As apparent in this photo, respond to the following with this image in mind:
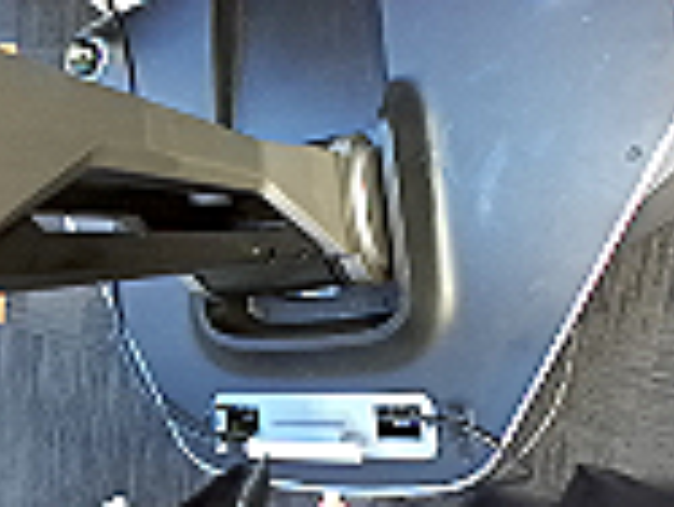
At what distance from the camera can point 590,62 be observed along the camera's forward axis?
0.39 metres

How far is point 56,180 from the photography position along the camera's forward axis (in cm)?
16.2

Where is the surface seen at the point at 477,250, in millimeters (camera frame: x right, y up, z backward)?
(121, 2, -407)

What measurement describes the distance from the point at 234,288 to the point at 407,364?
0.17 metres

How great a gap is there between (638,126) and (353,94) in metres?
0.26

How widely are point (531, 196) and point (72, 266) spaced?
1.130 ft

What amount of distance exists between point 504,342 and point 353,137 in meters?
0.21

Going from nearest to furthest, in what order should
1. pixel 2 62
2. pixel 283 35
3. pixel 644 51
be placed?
1. pixel 2 62
2. pixel 644 51
3. pixel 283 35

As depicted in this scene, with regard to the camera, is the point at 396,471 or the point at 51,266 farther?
the point at 396,471

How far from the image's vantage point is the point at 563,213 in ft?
1.26

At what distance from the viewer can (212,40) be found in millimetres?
539

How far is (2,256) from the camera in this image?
15.1 cm

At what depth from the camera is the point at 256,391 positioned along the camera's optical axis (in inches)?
18.80

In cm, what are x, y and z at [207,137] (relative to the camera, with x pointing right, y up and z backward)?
(-6.7, 6.0, -24.5)

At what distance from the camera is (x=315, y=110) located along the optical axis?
51.1cm

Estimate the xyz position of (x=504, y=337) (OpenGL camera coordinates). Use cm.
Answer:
(14.0, -7.0, -39.4)

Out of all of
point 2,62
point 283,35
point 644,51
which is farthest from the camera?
point 283,35

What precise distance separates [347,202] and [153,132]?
0.600 feet

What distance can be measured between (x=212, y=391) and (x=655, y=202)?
455 mm

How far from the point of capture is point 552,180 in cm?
38.8

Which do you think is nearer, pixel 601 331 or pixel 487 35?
pixel 487 35

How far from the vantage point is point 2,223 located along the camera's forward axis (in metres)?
0.14

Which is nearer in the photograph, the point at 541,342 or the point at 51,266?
the point at 51,266
